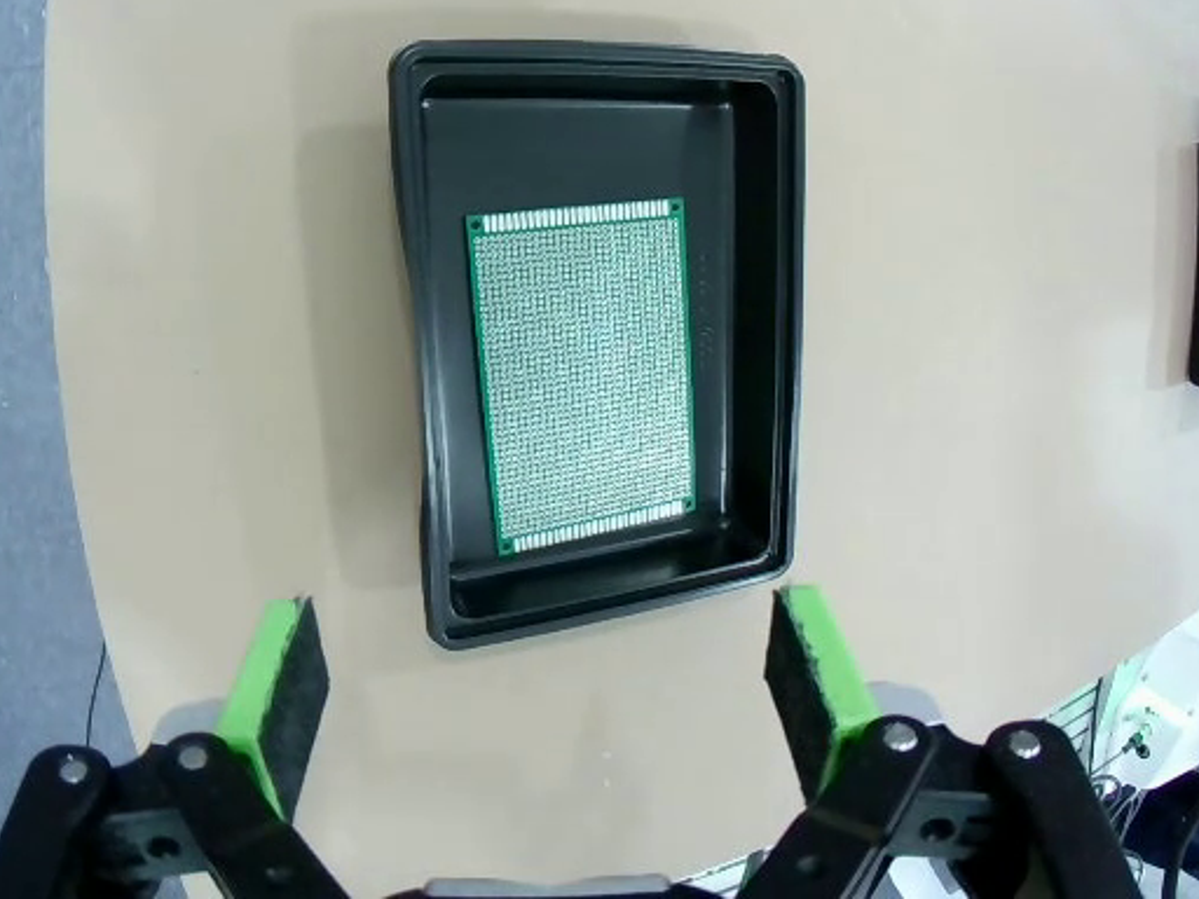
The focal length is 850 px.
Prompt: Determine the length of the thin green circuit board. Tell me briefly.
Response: It comes to about 12.0 centimeters.

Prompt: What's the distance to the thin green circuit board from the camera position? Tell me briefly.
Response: Around 28.8 centimeters.

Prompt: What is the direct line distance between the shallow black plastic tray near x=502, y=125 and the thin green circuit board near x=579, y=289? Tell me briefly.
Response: roughly 6.1 centimeters

